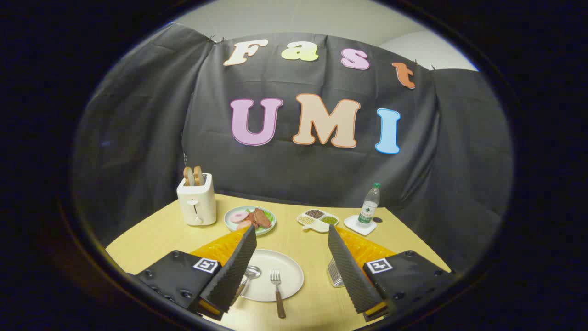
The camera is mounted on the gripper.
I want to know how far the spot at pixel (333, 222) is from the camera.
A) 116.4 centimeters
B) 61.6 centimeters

B) 61.6 centimeters

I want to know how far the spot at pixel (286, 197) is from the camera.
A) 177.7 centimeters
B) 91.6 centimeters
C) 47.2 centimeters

B) 91.6 centimeters

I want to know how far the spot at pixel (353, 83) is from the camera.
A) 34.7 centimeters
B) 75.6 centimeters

B) 75.6 centimeters

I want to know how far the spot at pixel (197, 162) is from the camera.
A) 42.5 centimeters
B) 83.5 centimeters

B) 83.5 centimeters

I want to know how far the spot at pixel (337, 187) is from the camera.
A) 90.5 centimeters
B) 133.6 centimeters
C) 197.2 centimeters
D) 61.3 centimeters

A) 90.5 centimeters

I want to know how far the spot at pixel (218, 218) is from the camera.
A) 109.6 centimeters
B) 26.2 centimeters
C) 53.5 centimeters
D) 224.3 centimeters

C) 53.5 centimeters

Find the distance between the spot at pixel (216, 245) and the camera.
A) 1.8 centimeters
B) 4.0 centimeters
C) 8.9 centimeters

C) 8.9 centimeters

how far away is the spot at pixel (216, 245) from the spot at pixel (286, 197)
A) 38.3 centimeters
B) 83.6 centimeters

B) 83.6 centimeters

